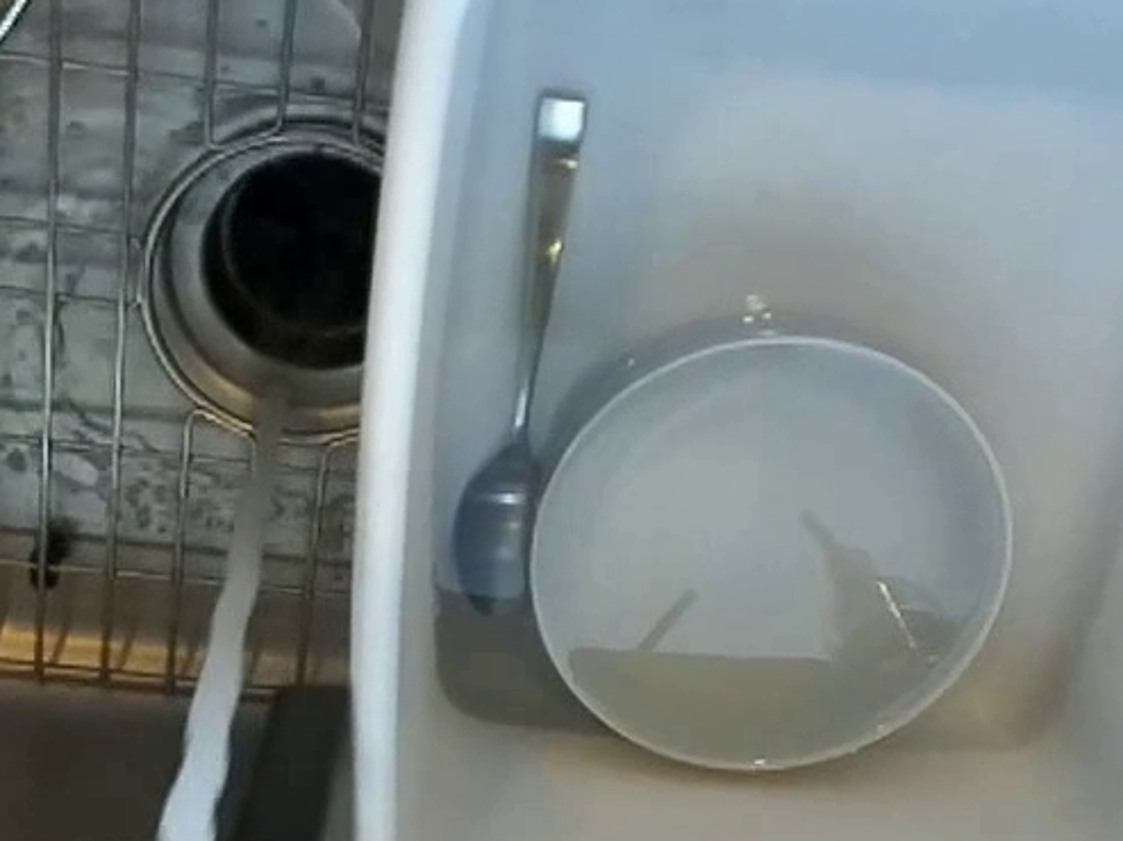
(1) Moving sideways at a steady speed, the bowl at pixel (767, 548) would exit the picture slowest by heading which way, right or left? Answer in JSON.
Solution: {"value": "left"}
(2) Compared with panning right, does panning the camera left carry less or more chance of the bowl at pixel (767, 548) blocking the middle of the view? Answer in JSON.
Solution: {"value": "less"}
